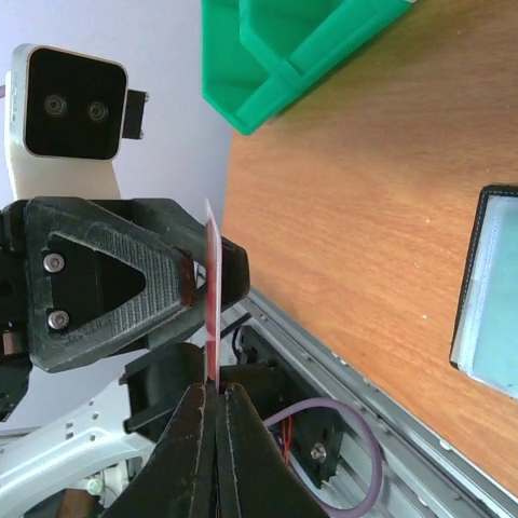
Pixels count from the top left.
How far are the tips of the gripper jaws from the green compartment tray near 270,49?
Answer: approximately 31.8 centimetres
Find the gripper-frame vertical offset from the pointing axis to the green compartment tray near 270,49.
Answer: up by 7.4 centimetres
